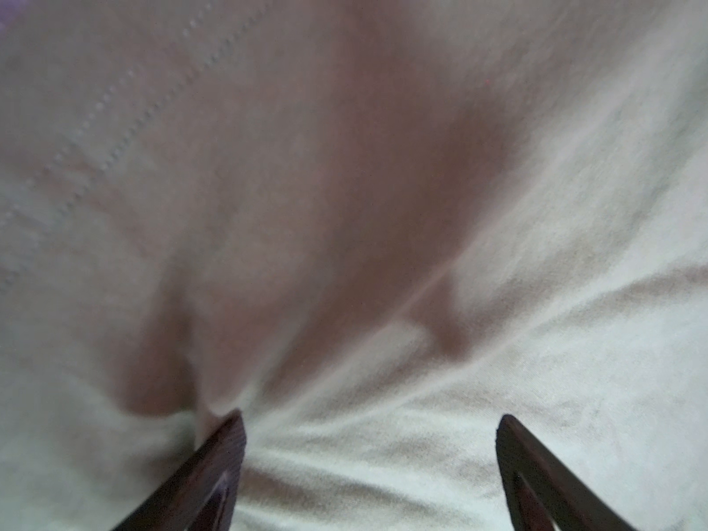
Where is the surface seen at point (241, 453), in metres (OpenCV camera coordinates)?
(-0.035, 0.055, 0.096)

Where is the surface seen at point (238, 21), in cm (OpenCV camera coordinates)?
(-2.6, -5.3, 7.0)

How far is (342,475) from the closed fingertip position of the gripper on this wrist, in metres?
0.038

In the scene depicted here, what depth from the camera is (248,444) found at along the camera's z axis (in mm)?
103

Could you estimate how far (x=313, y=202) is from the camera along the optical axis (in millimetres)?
86

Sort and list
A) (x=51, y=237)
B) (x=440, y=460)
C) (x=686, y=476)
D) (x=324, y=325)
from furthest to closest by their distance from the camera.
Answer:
(x=686, y=476) > (x=440, y=460) > (x=324, y=325) > (x=51, y=237)

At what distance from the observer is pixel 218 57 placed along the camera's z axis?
0.234 ft

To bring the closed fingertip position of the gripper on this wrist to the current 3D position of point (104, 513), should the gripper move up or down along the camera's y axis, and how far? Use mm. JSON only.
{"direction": "down", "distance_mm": 20}

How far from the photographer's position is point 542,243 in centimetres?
11.1

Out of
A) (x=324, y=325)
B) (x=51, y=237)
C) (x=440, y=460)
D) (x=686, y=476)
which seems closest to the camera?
(x=51, y=237)

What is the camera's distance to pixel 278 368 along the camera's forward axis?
0.321 feet

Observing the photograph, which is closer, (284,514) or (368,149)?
(368,149)

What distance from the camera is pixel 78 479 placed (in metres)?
0.090

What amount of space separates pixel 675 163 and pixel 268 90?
0.158 meters

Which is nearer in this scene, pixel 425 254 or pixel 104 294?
pixel 104 294

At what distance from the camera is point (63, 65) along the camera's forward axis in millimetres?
65

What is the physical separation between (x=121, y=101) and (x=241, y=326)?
58mm

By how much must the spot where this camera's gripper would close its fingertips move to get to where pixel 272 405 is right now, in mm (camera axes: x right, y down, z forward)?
(-31, -7, 7)

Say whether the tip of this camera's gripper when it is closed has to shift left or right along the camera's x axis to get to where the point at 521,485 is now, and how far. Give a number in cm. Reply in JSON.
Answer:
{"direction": "right", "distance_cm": 4.1}

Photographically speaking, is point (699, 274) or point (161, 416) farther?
point (699, 274)

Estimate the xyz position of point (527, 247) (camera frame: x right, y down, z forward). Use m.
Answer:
(0.066, -0.006, 0.110)

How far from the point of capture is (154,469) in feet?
0.315

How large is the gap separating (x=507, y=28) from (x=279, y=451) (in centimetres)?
14.7

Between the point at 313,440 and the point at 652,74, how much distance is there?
0.173 meters

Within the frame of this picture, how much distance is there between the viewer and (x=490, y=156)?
96mm

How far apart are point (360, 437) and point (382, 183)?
0.090m

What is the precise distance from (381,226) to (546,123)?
0.210 feet
